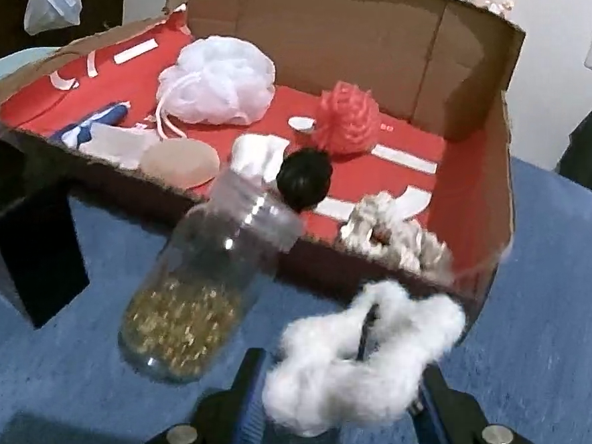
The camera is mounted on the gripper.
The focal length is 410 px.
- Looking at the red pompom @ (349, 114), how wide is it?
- 0.049 m
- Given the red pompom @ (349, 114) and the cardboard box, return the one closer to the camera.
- the red pompom
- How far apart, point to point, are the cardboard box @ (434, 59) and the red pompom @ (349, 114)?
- 0.135 m
